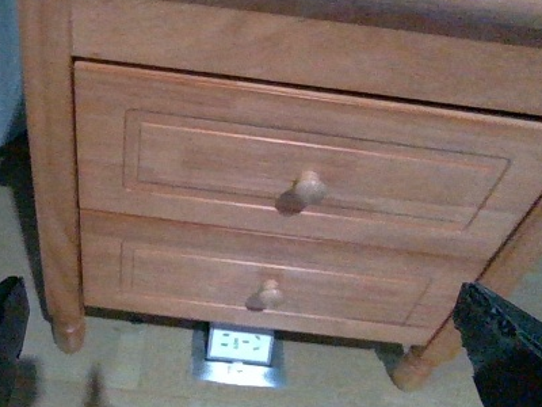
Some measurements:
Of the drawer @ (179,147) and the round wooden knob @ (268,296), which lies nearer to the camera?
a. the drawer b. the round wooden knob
a
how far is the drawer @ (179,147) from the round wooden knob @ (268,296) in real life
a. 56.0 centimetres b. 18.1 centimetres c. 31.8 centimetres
b
